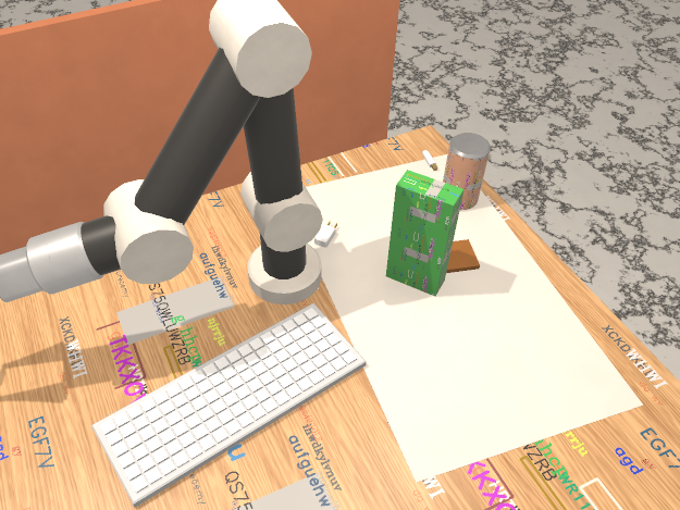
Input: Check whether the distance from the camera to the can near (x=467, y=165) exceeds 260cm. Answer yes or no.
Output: no
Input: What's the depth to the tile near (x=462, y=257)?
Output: about 109.1cm
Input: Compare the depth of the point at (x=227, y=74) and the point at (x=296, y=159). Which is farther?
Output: the point at (x=296, y=159)
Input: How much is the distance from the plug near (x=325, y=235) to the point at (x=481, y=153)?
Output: about 28.3cm
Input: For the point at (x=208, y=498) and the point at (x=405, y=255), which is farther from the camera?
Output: the point at (x=405, y=255)
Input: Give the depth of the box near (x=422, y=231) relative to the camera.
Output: about 96.2cm
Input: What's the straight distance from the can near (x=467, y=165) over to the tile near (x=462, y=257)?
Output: about 14.9cm
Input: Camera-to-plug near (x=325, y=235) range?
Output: about 110.5cm
